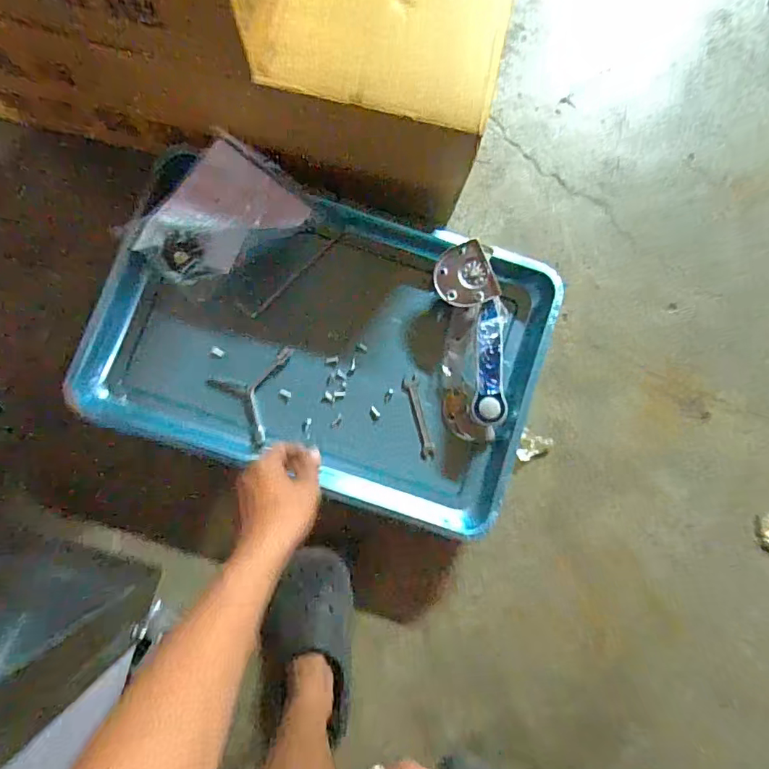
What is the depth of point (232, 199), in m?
0.63
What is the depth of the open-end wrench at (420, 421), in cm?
71.1
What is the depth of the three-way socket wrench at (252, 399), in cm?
69.4
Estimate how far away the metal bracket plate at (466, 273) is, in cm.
67.2
